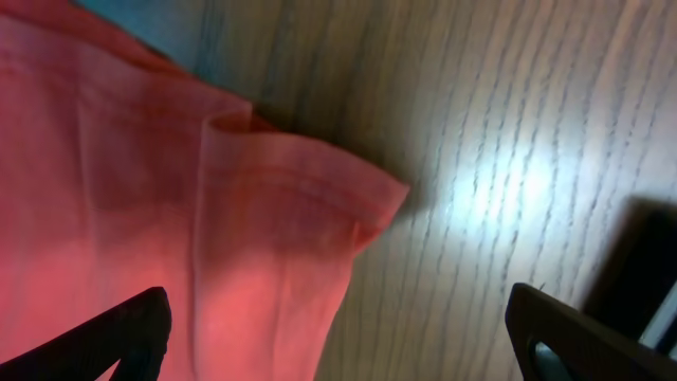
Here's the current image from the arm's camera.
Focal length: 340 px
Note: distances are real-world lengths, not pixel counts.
Operator: Tell me the distance between pixel x=126, y=337 and pixel x=378, y=157. Reply in plain English.
Robot: Around 9.0 cm.
Operator: Tell me how far into the scene pixel x=126, y=337 sits, measured from the camera. Reply in plain English.
Robot: Maybe 7.7 cm.
Operator: Is it pixel x=428, y=61 or pixel x=616, y=271 that's closer to the camera? Reply in plain English.
Robot: Pixel x=428, y=61, by the look of it.
Operator: How far does pixel x=63, y=113 lie from the point of view of this shot? Reply in plain English.
Robot: The camera is 12.2 cm from pixel x=63, y=113.
Operator: What's the range from the camera to pixel x=378, y=157? Reply in plain English.
Robot: About 12.3 cm.
Operator: camera to pixel x=413, y=54 distance pls
Reply in plain English.
Robot: Depth: 11.1 cm.
